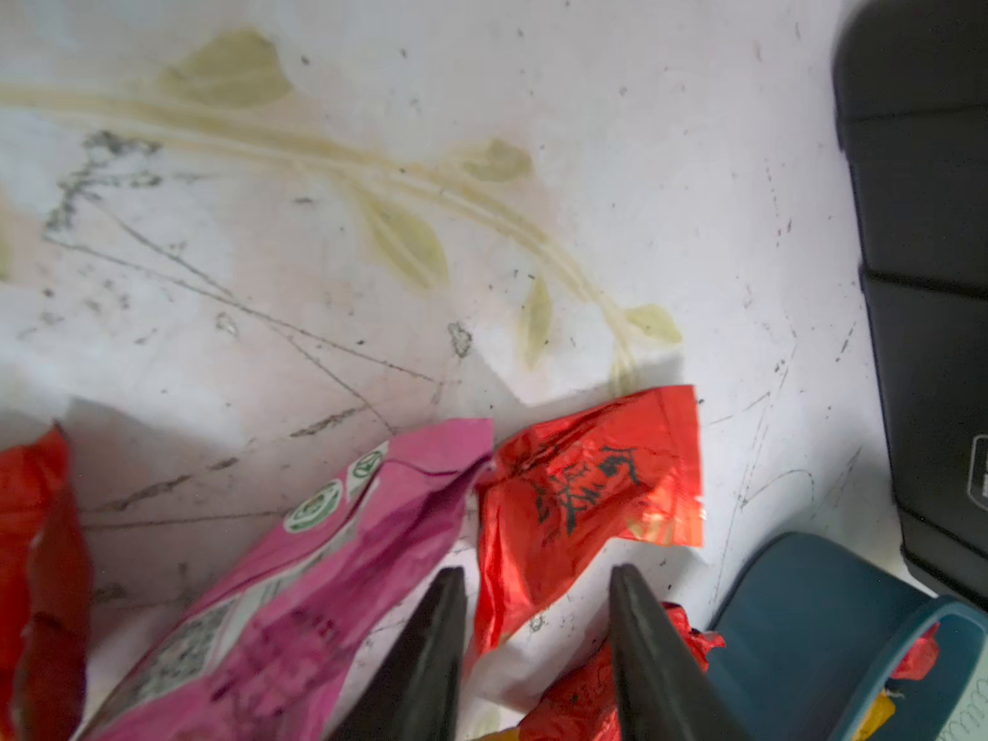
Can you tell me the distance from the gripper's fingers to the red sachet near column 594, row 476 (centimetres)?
4.9

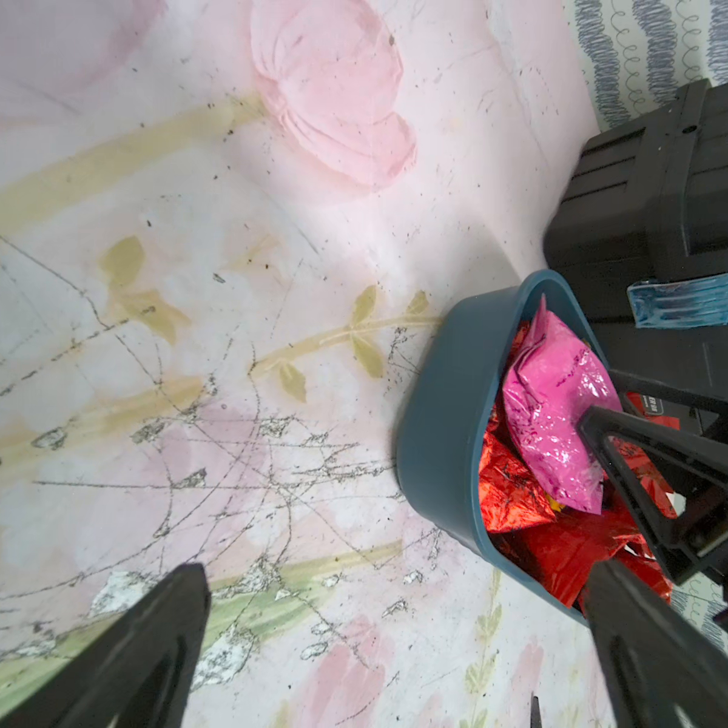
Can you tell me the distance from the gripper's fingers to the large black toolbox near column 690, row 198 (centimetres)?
33.2

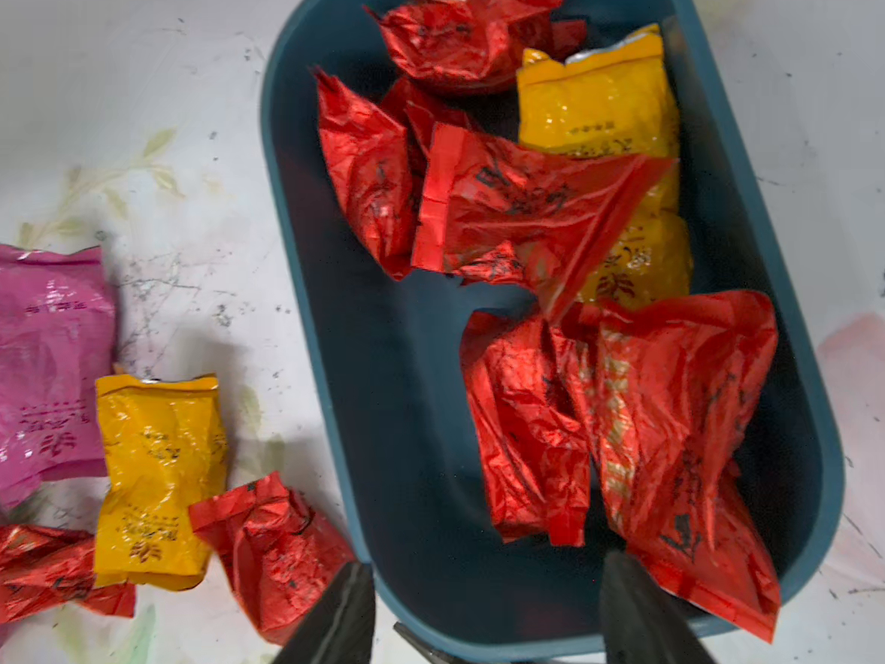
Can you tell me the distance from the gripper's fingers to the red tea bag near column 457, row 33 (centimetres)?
18.5

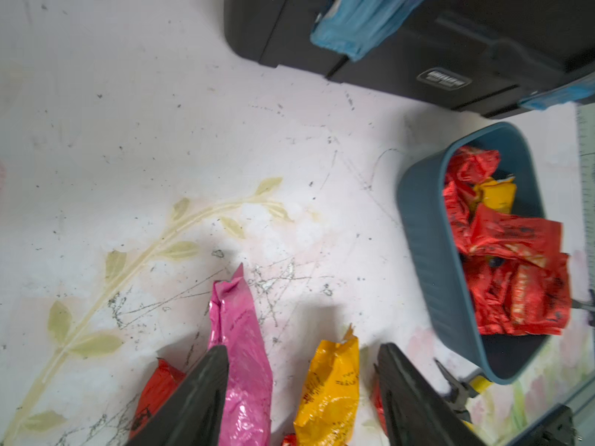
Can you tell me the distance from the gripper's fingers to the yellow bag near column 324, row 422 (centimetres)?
15.7

